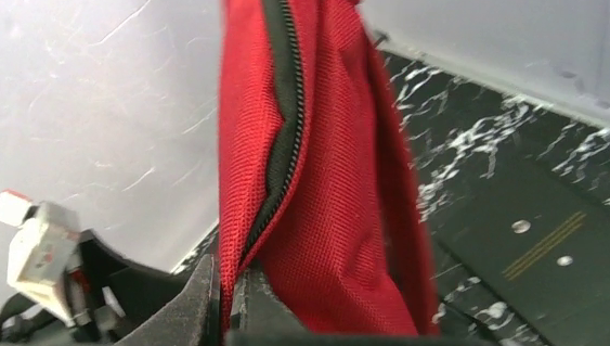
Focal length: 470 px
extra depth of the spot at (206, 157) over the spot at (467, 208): 17.1 cm
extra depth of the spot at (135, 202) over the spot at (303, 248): 60.4 cm
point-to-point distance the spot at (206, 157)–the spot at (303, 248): 67.4 cm
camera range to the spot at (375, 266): 13.8 cm
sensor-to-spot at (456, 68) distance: 75.1 cm
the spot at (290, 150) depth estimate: 12.6 cm
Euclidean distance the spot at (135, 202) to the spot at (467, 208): 49.3 cm
